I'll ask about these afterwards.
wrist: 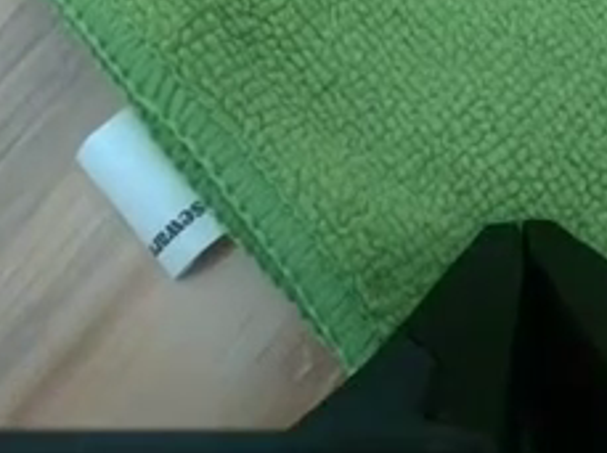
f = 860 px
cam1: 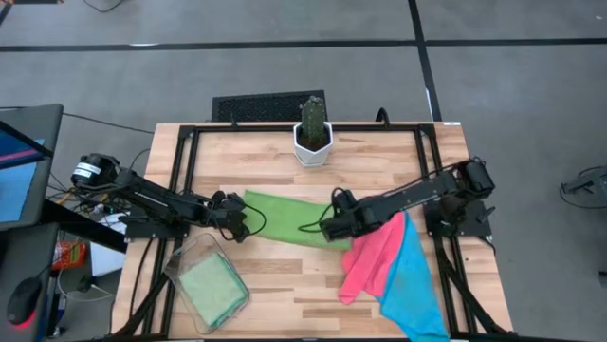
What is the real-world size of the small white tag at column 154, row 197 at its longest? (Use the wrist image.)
about 2 centimeters
